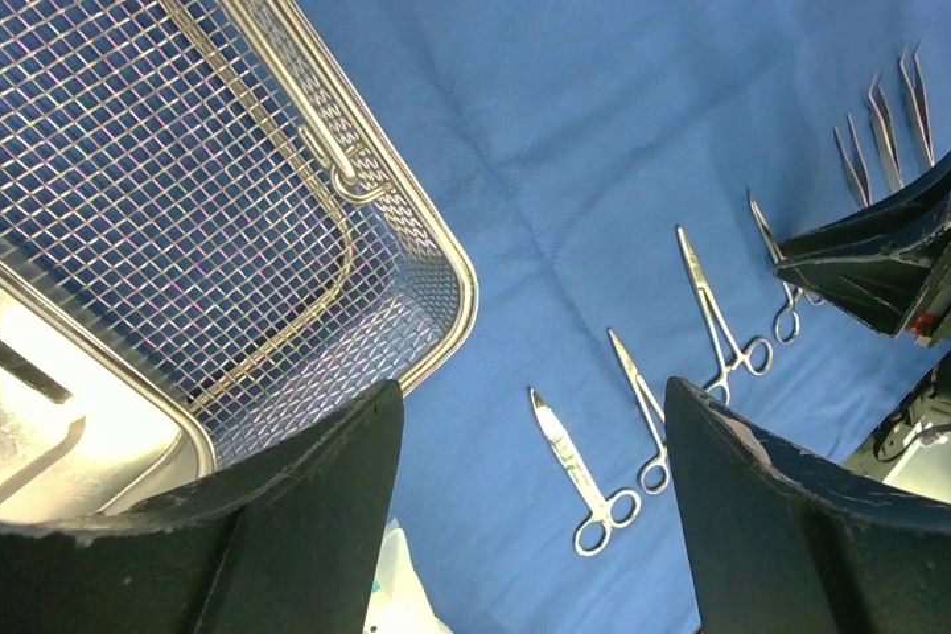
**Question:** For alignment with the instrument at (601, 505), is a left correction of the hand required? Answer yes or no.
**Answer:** no

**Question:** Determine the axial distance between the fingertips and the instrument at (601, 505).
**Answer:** I'd say 5.6 centimeters.

